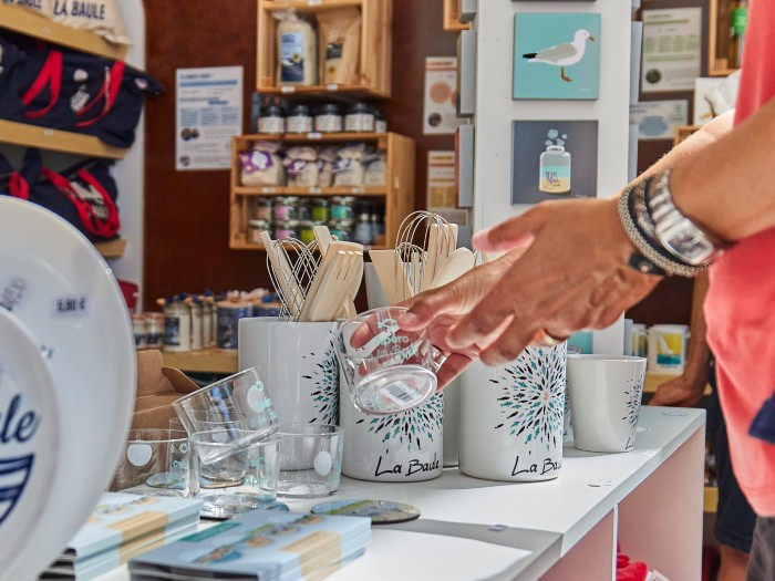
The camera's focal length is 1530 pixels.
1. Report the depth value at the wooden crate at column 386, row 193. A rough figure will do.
approximately 382 centimetres
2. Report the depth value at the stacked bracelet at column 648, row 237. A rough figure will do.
approximately 122 centimetres
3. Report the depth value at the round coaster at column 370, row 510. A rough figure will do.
approximately 139 centimetres
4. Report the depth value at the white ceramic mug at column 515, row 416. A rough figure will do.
approximately 157 centimetres
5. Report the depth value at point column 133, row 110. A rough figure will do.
approximately 429 centimetres
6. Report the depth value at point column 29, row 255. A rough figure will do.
approximately 106 centimetres
